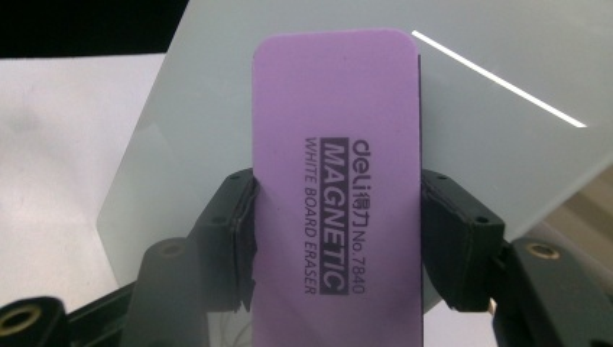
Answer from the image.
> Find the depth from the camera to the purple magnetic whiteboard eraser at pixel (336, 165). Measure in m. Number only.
0.084
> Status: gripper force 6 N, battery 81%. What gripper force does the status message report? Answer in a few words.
6 N
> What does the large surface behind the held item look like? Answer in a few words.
A glossy, pale grey-white panel
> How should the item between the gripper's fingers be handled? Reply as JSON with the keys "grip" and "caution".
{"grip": "hold it by its two long sides with light, even pressure", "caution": "avoid squeezing hard enough to dent it or letting it twist"}
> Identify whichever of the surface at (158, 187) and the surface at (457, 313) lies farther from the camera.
surface at (457, 313)
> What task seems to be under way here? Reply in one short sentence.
The gripper is holding an eraser close to a glossy pale board, perhaps to wipe it or put it down.
